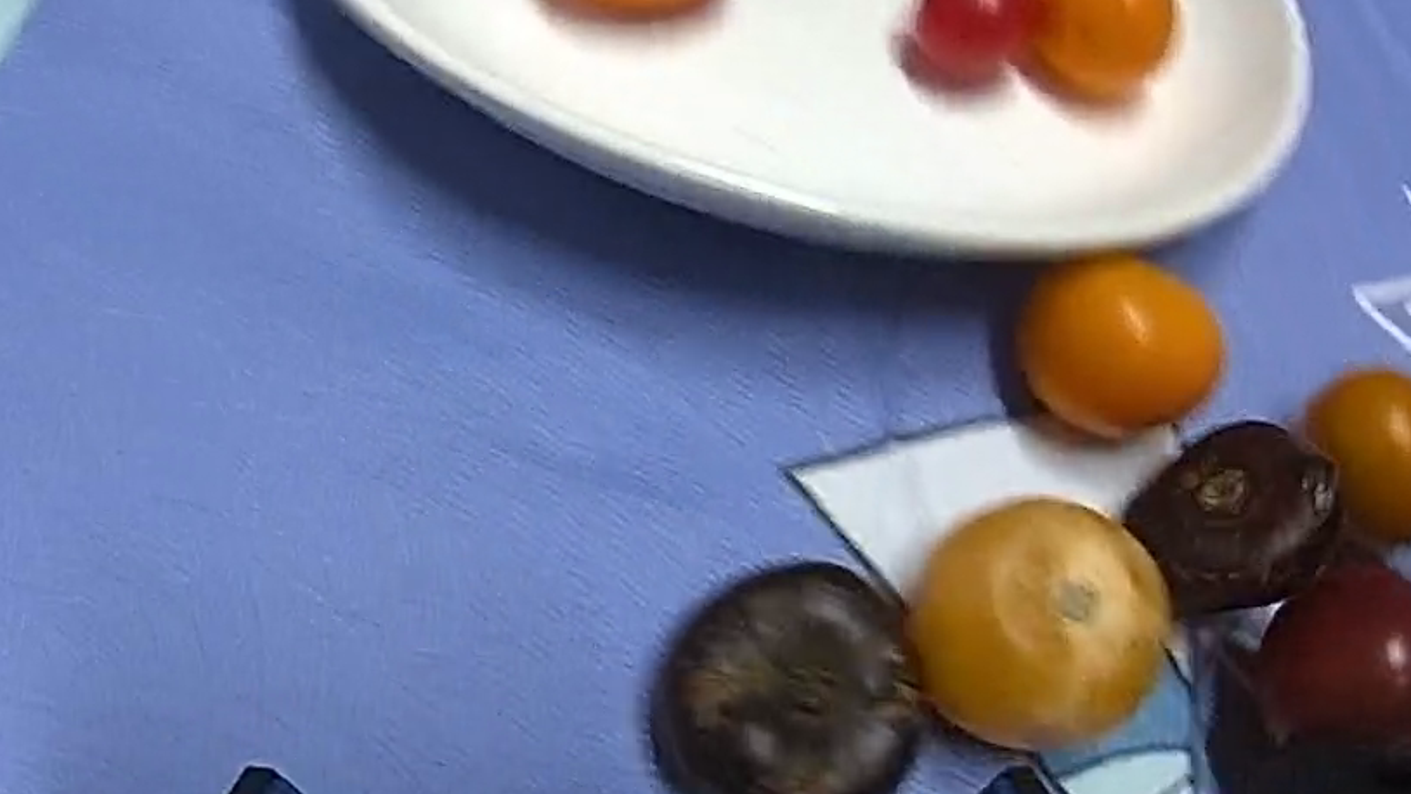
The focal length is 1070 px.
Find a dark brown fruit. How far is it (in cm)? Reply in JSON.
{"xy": [789, 699], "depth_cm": 15.1}
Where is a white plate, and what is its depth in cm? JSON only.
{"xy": [770, 104], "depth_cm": 21.0}
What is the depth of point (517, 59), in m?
0.204
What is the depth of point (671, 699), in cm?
15.5
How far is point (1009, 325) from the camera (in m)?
0.204
